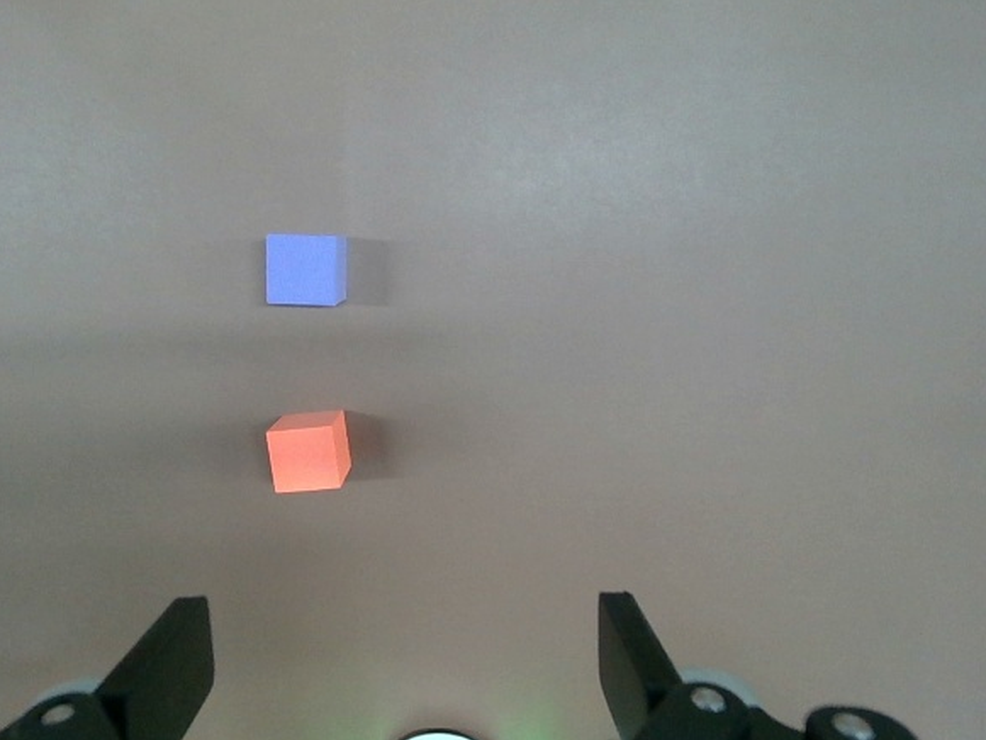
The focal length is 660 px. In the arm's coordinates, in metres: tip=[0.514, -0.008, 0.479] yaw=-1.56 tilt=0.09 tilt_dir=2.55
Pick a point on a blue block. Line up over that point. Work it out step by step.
Blue block: at (306, 265)
Spot straight below the gripper: (457, 334)
Gap right in the picture ~ -0.128 m
Gap up in the picture ~ 0.069 m
Picture right, in the arm's axes = (cos(yaw), sin(yaw)) = (cos(-1.56), sin(-1.56)) = (0.011, -1.000)
Picture up, in the arm's axes = (-sin(yaw), cos(yaw)) = (1.000, 0.011)
Move = gap right * picture right + gap up * picture up = -0.128 * (0.011, -1.000) + 0.069 * (1.000, 0.011) = (0.068, 0.129) m
Target = tip + move = (0.514, -0.008) + (0.068, 0.129) = (0.582, 0.121) m
Distance to move = sqrt(0.068**2 + 0.129**2) = 0.146 m
Lined up before the move (within 0.02 m)? 0.146 >= 0.02, so no
